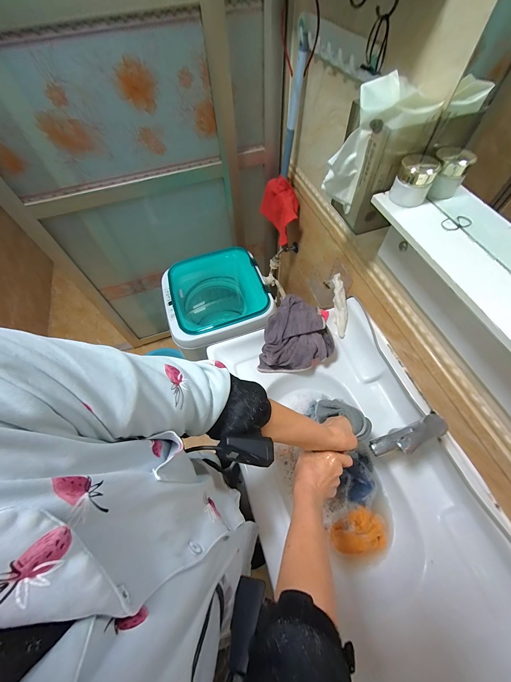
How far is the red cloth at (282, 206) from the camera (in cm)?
103.0
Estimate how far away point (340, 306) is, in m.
0.78
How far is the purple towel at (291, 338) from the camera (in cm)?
74.5
